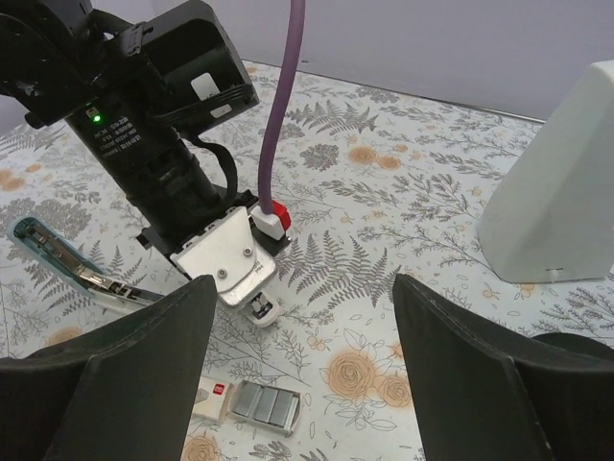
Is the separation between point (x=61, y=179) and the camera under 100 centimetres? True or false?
true
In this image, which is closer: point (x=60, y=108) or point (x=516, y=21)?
point (x=60, y=108)
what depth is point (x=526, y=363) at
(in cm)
approximately 6.3 centimetres
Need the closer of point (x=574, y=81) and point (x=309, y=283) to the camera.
point (x=309, y=283)
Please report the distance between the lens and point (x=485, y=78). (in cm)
approximately 58.4 centimetres
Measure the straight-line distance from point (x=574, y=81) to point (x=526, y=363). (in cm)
approximately 62.1 centimetres
